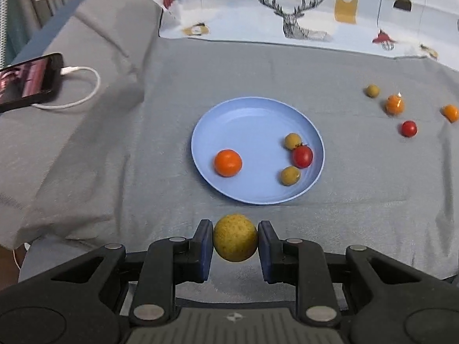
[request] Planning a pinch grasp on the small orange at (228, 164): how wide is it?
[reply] Close to 3.8 centimetres.
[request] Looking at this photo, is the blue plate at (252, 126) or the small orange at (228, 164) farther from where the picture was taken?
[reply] The blue plate is the more distant one.
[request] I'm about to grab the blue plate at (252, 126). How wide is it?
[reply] The blue plate at (252, 126): about 19.5 centimetres.
